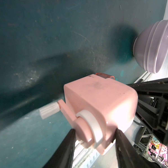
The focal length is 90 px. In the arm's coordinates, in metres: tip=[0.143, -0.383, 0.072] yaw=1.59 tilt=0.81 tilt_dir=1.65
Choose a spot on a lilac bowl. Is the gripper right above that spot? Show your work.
Lilac bowl: pixel (152, 46)
Going straight down, the gripper lands at: (95, 135)
Error right in the image ≈ 0.188 m
Error up in the image ≈ 0.068 m
Image right, in the arm's axes = (cos(yaw), sin(yaw)) = (cos(1.59), sin(1.59)) = (-0.019, 1.000)
Image up, in the arm's axes = (-sin(yaw), cos(yaw)) = (-1.000, -0.019)
Move = error right * image right + error up * image up = 0.188 * (-0.019, 1.000) + 0.068 * (-1.000, -0.019) = (-0.072, 0.187) m
Goal = tip + move = (0.143, -0.383) + (-0.072, 0.187) = (0.071, -0.196) m
Distance to move = sqrt((-0.072)^2 + 0.187^2) = 0.200 m
Lined up (within 0.02 m)? 0.200 >= 0.02, so no
